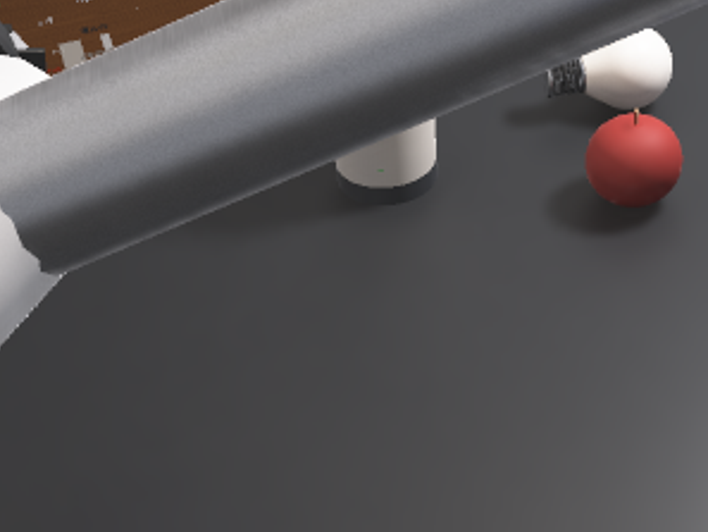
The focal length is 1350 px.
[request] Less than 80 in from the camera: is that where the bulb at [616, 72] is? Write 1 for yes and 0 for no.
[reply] 1
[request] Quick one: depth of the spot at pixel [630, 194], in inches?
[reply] Roughly 33.7 in.
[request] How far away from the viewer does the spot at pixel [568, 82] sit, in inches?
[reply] Roughly 37.2 in.
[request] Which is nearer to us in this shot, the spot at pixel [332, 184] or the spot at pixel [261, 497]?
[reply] The spot at pixel [261, 497].
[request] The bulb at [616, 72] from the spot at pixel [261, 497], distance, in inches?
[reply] Roughly 15.9 in.
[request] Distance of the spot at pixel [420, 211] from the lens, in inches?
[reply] Roughly 35.4 in.
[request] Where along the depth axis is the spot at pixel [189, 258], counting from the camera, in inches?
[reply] Roughly 34.7 in.
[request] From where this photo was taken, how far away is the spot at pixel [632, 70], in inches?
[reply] Roughly 36.6 in.
